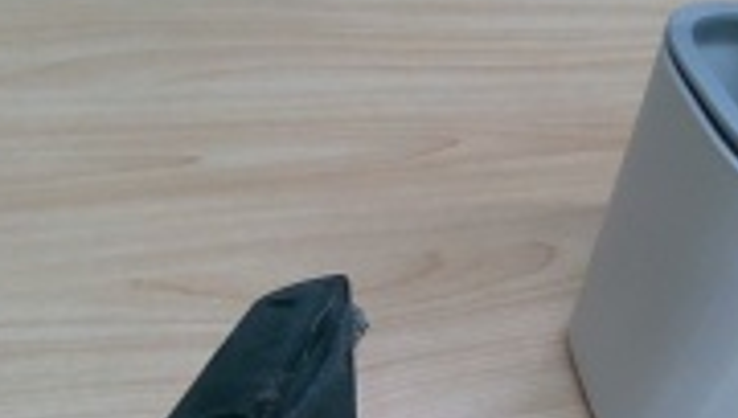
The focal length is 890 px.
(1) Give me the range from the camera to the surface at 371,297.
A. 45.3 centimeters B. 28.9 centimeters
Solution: B
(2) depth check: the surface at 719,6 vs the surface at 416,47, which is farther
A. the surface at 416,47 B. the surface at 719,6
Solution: A
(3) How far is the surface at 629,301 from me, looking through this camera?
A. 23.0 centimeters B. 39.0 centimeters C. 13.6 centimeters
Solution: A
